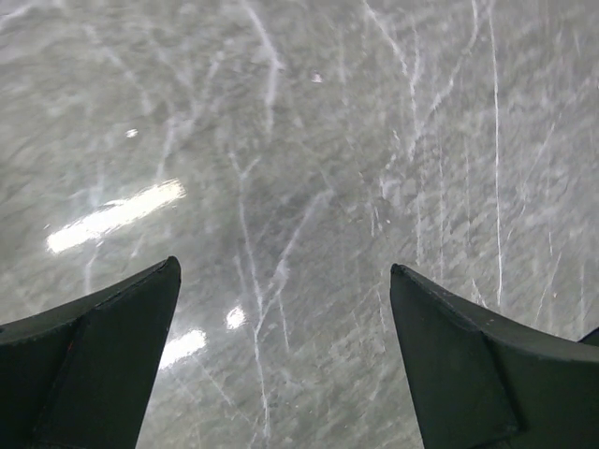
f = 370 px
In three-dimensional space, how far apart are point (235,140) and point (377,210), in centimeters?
around 15.7 centimeters
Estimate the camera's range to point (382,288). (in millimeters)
around 382 millimeters
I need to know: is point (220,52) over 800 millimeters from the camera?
no
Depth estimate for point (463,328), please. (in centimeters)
around 8.5 centimeters
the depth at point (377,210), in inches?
around 14.8 inches
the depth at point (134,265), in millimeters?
around 319 millimeters
